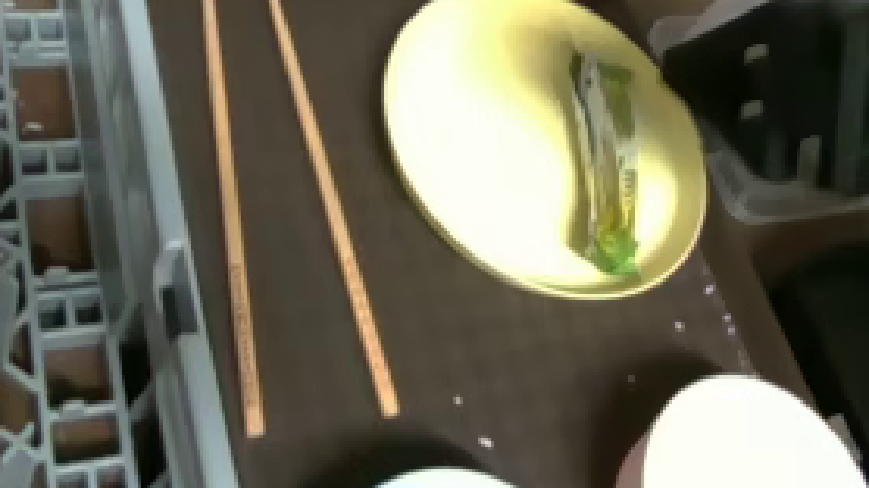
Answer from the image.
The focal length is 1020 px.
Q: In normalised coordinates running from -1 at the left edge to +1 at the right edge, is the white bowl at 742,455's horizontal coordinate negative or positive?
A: Positive.
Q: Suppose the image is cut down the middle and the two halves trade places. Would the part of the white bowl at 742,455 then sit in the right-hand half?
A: No.
